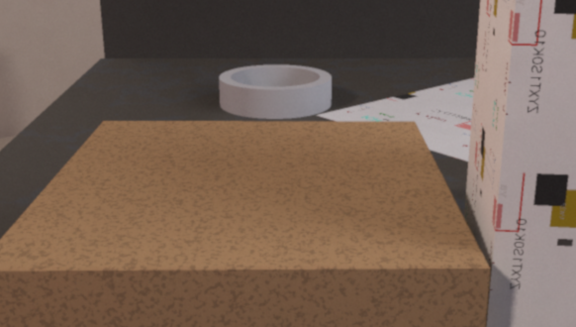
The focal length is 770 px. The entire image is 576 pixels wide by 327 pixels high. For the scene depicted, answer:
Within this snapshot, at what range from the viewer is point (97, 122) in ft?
2.009

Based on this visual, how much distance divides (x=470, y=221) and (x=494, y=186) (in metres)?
0.068

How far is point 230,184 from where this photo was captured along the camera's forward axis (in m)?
0.309

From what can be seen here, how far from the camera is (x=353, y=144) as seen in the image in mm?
359

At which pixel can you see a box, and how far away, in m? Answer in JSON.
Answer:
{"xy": [239, 269], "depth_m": 0.241}

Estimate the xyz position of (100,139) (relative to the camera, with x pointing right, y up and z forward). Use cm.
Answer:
(-8.8, 1.1, 36.8)

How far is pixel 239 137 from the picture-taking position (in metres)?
0.370

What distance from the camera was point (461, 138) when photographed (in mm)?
568

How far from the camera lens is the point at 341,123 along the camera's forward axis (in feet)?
1.286

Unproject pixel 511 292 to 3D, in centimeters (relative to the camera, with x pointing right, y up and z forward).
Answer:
(7.4, -4.3, 25.2)

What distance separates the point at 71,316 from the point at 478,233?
148mm

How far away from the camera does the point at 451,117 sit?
24.47 inches

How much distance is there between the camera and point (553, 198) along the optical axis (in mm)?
240
